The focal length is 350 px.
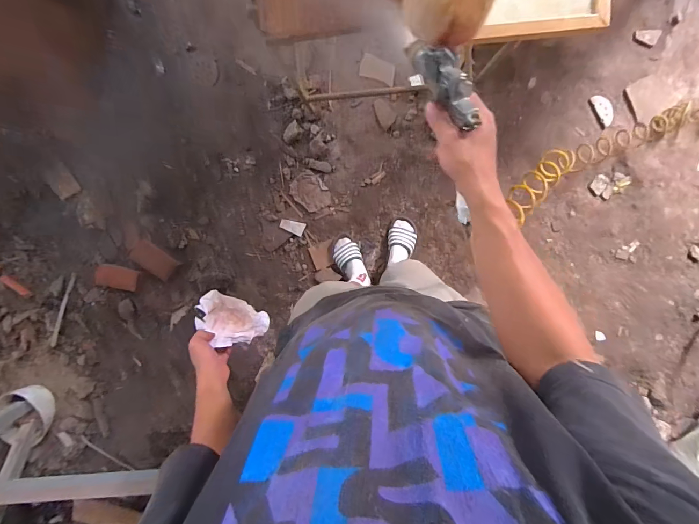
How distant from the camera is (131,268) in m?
1.56

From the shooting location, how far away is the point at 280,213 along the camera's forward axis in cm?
152.4

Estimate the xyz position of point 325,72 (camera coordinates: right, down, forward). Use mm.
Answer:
(-101, -784, 1435)

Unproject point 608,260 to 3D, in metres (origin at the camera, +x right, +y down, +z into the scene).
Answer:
(1.065, -0.006, 1.425)

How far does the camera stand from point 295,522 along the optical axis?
0.23m

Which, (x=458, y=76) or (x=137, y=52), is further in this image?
(x=137, y=52)

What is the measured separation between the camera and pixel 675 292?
4.639 feet

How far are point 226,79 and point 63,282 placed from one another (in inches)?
47.44

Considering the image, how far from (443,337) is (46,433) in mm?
2207

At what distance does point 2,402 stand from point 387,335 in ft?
7.37

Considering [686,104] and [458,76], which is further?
[686,104]

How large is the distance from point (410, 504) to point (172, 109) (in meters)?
1.76

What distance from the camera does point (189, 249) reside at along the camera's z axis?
60.75 inches

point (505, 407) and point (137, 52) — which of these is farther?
point (137, 52)

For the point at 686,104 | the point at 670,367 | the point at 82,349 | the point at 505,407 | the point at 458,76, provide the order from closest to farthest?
the point at 505,407
the point at 458,76
the point at 686,104
the point at 670,367
the point at 82,349

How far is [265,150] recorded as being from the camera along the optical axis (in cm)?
148.9

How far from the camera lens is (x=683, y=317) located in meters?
1.43

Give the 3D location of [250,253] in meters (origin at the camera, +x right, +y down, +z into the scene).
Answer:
(-0.442, -0.040, 1.555)

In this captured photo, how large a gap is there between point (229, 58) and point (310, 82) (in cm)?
35.1

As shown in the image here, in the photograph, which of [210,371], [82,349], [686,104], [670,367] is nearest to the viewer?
[210,371]

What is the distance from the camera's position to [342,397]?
336 millimetres

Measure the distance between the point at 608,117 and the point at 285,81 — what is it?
4.281ft

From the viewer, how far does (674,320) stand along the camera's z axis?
143.1 centimetres
